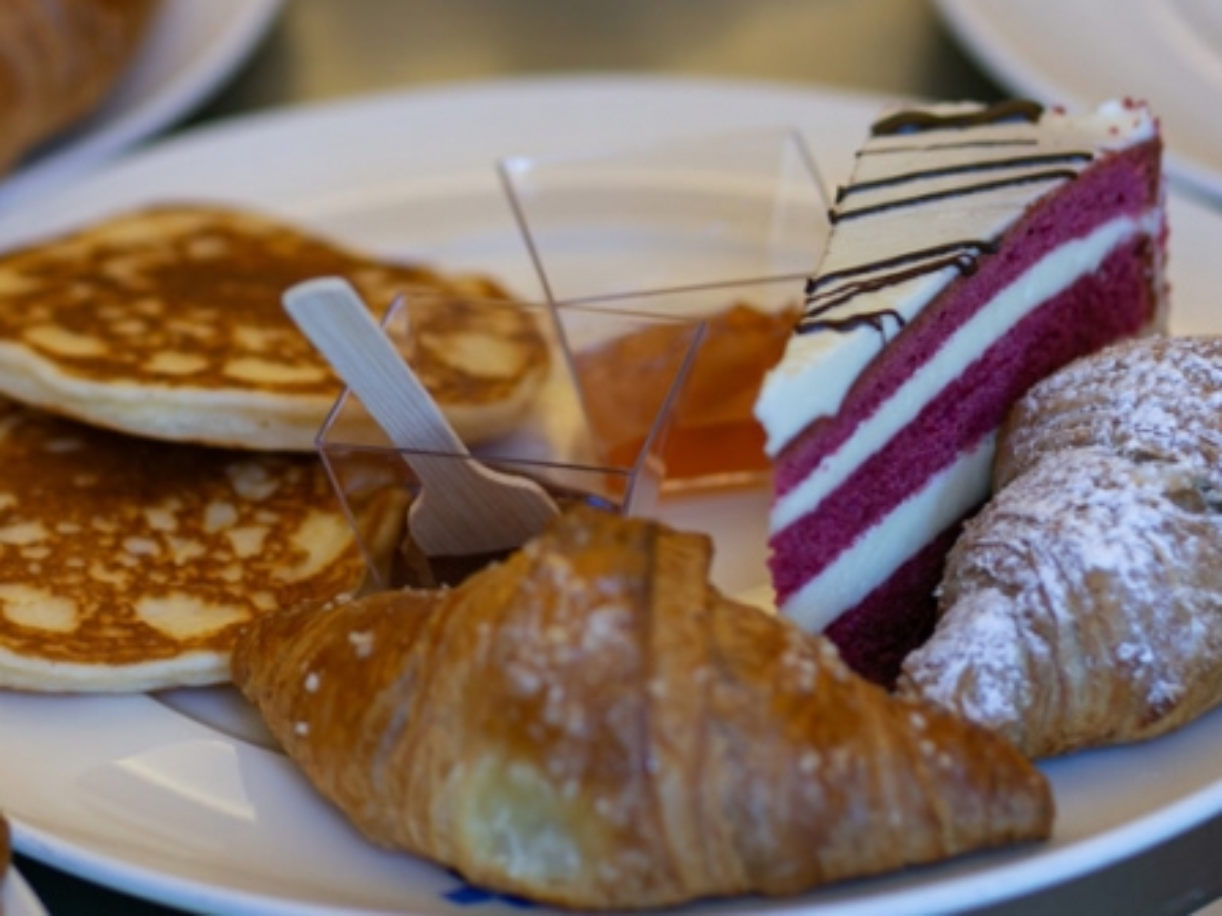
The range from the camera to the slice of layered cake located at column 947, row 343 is 51.5cm.
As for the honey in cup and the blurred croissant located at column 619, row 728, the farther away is the honey in cup.
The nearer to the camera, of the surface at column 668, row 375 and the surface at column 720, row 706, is the surface at column 720, row 706.
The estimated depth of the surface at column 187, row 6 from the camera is 72.0cm.
